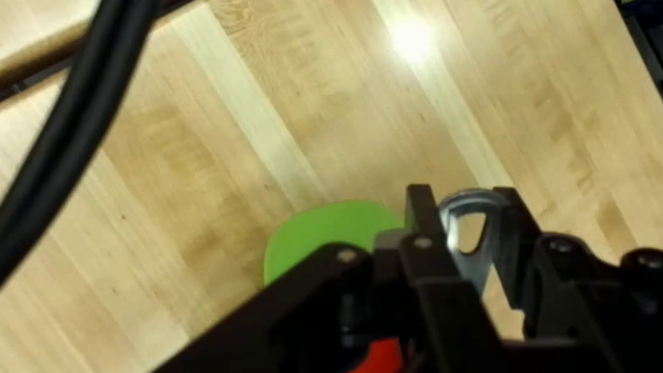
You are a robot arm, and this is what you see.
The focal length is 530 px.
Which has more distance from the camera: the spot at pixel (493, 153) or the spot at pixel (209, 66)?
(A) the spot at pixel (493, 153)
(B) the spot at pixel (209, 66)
A
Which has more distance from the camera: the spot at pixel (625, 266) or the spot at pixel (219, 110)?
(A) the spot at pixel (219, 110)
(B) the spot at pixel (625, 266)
A
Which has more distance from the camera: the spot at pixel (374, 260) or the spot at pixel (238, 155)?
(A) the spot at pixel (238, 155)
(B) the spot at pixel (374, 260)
A
